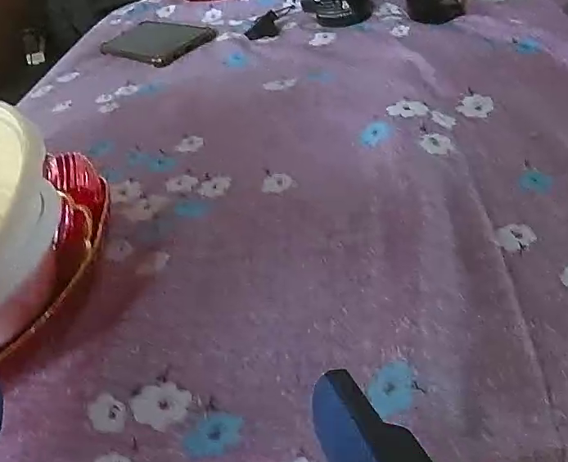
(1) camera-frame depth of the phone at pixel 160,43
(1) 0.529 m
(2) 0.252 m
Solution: 1
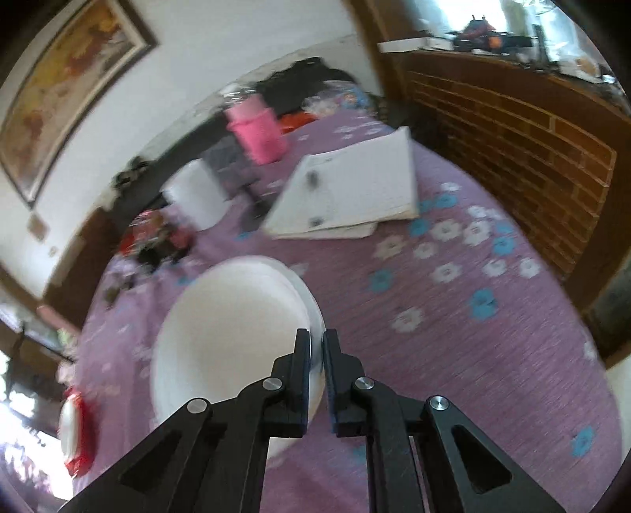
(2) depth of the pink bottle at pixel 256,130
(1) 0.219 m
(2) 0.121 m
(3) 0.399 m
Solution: 3
